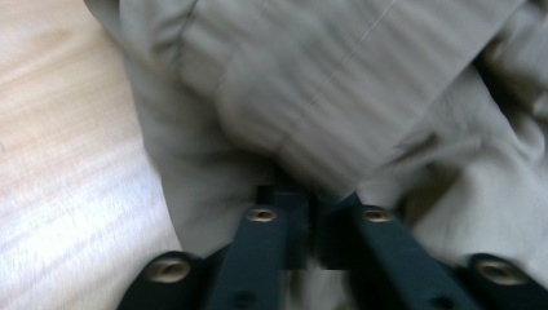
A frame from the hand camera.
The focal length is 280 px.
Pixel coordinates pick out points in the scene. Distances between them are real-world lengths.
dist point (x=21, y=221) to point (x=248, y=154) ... 81 mm.
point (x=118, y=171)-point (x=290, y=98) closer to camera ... Point (x=290, y=98).
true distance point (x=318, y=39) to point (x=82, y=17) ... 129 mm.
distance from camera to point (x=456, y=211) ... 99 mm.
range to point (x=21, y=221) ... 95 mm.
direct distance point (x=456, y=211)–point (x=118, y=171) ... 127 mm.
